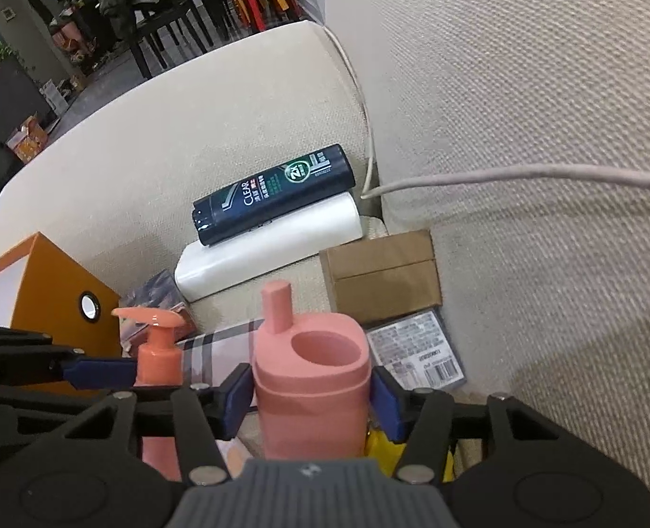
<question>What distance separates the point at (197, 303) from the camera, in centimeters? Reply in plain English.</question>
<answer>In this image, the depth of the point at (197, 303) is roughly 30.1 cm.</answer>
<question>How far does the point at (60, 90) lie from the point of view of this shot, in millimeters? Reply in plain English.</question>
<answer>From the lens, the point at (60, 90) is about 2740 mm away.</answer>
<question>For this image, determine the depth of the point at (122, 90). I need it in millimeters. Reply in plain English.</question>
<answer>In camera coordinates, the point at (122, 90) has a depth of 2076 mm.</answer>
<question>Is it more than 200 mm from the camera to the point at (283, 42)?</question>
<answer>yes</answer>
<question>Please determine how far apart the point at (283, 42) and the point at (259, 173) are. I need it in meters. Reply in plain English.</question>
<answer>The distance of the point at (283, 42) from the point at (259, 173) is about 0.193 m.</answer>
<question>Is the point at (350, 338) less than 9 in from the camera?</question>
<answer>yes</answer>
